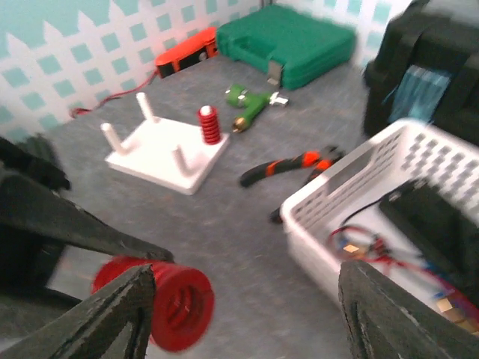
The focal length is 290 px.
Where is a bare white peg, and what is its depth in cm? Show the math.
Pixel: (142, 99)
Endpoints: (138, 92), (153, 122)
Size in pixels = √((153 - 138)² + (122 - 92)²) = 34 px
Actual size ≈ 5.3 cm
Distance from the camera = focal length · actual size / size in pixels = 290 · 5.3 / 34 = 45.2 cm
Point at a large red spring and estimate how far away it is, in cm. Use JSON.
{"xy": [206, 114], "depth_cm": 40.8}
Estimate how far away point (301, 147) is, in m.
0.441
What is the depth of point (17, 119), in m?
0.551
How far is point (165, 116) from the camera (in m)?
0.529
